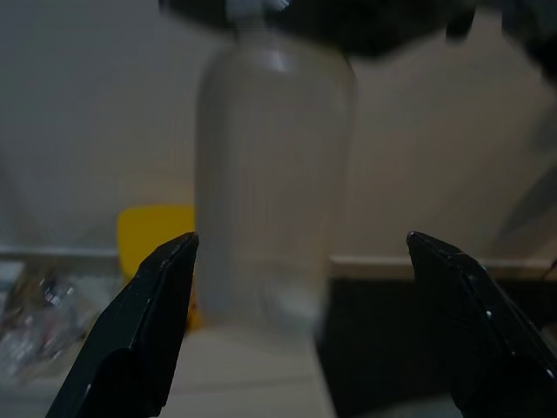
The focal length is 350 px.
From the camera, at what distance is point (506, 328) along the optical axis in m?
0.067

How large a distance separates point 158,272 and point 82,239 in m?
0.962

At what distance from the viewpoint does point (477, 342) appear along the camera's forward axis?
0.231 feet

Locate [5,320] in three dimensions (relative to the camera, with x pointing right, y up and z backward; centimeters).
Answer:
(-64.5, -25.9, -80.7)

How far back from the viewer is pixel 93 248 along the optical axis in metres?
0.928

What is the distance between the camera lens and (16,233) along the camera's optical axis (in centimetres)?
86.3

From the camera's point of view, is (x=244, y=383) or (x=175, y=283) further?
(x=244, y=383)

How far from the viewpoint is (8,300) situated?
0.817 meters

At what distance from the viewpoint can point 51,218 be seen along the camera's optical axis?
0.854m

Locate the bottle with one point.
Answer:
[271, 183]

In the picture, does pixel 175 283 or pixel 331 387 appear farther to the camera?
pixel 331 387

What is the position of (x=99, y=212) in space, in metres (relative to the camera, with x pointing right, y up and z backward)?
(-0.452, -0.005, -0.866)

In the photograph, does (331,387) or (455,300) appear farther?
(331,387)

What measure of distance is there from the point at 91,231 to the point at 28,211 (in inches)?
5.80

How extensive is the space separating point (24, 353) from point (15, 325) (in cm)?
7.5

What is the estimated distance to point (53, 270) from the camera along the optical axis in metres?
0.909

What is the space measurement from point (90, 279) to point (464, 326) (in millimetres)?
1073

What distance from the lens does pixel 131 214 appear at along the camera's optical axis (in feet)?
2.724
